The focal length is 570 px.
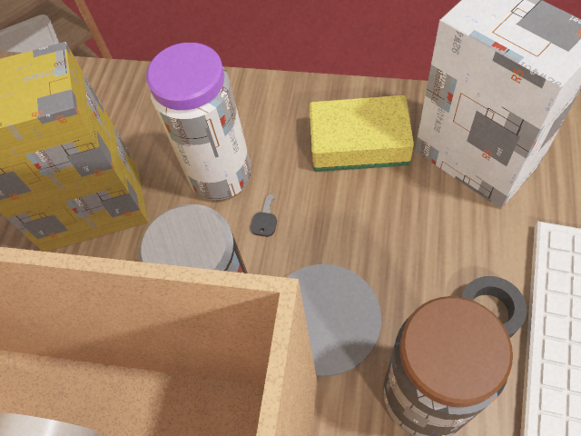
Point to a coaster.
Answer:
[338,317]

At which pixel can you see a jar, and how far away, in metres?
(201,118), 0.430 metres

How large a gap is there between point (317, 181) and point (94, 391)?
266 mm

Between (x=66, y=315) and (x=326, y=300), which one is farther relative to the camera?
(x=326, y=300)

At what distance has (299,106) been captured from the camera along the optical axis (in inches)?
23.08

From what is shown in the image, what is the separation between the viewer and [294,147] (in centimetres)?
56.2

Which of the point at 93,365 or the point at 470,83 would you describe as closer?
the point at 470,83

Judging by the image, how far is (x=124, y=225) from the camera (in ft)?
1.733

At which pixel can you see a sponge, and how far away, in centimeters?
[360,133], 52.3 centimeters

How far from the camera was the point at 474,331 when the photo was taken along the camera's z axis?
1.071 ft

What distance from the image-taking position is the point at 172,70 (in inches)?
16.73

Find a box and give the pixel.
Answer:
(62,153)

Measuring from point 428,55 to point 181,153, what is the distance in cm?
126.1

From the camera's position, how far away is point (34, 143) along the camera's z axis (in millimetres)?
407

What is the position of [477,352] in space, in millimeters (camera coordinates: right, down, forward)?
(105, 76, 321)

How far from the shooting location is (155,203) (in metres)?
0.545

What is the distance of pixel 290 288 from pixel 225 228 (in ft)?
0.457

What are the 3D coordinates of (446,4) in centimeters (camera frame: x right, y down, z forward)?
(45.3, -61.9, 166.3)

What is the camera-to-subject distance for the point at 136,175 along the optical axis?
54.7cm

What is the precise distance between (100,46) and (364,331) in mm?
1133

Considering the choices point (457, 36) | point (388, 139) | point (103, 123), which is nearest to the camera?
point (457, 36)
